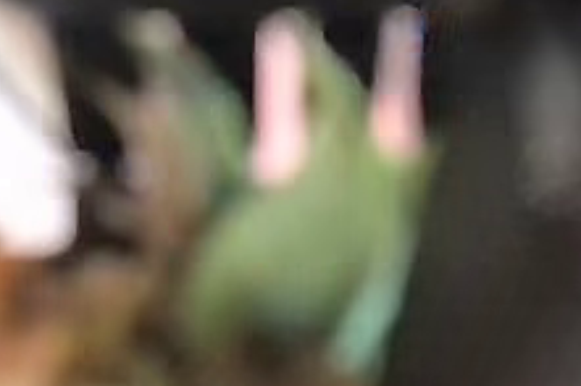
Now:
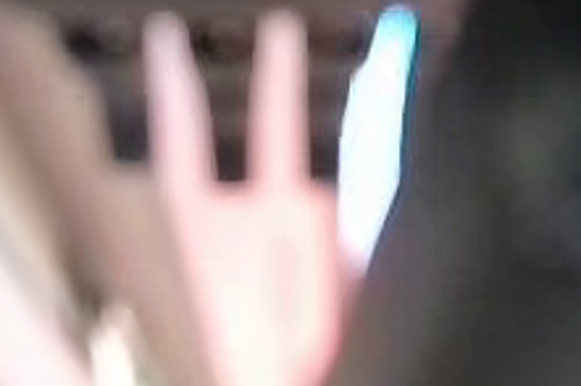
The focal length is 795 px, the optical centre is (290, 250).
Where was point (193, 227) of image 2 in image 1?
moved
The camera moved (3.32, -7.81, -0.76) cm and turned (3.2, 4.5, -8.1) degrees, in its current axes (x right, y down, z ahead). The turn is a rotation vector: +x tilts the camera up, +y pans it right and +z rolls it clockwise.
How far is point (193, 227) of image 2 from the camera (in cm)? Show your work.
Match in image 1: it moved, so can't triangulate
Depth by eye ≈ 11.0 cm
